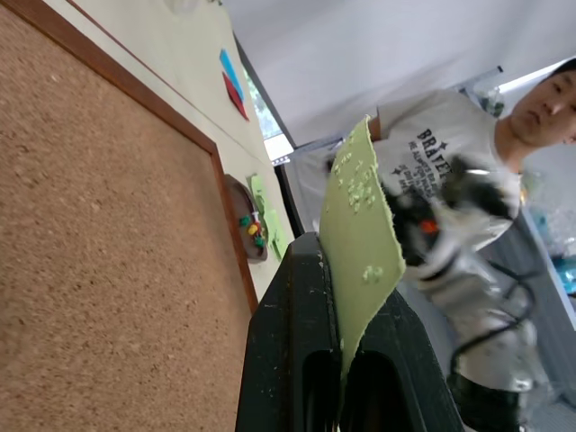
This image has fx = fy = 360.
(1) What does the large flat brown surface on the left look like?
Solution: A speckled cork board with a wooden frame
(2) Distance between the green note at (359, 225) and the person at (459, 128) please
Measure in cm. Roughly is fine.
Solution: The green note at (359, 225) and the person at (459, 128) sit about 95 centimetres from each other.
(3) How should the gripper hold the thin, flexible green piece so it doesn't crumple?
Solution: With a light, steady pinch
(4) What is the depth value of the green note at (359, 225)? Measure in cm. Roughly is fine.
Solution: The green note at (359, 225) sits 7 centimetres from the camera.
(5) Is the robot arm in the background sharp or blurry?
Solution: Blurry
